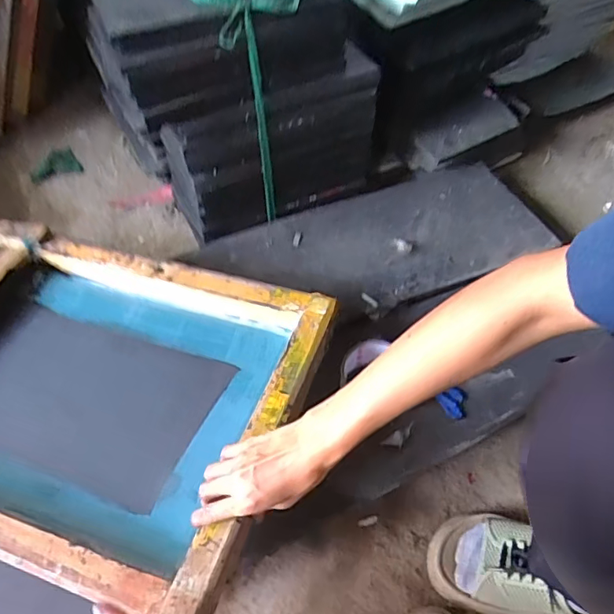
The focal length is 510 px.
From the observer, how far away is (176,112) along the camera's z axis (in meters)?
0.628

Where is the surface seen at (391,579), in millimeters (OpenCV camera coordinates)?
(97, 311, 564)

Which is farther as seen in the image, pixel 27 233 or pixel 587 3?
pixel 587 3

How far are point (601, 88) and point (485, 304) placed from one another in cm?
118.2

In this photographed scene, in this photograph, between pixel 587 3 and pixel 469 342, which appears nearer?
pixel 469 342

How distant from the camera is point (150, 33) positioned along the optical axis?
58.1cm

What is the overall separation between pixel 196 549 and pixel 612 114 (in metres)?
1.154

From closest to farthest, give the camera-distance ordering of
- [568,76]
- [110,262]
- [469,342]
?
[469,342] < [110,262] < [568,76]

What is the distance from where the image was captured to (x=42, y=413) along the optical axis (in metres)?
0.559

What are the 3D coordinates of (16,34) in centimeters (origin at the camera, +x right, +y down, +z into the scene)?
(-47.3, -44.3, 87.9)

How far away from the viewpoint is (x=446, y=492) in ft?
2.039

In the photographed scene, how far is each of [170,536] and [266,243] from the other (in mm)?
409

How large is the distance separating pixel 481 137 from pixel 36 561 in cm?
83.8

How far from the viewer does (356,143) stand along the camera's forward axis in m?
0.791

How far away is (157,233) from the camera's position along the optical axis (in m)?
0.853

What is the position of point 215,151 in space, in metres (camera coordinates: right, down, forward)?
(-0.120, -0.203, 0.687)

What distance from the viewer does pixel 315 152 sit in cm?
77.3

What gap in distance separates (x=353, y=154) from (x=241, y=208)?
0.644 feet

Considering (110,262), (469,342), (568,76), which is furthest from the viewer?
(568,76)

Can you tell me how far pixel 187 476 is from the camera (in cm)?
52.2

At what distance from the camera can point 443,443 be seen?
0.592m

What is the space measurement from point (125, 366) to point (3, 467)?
15.6cm

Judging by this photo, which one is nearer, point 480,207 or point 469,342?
point 469,342
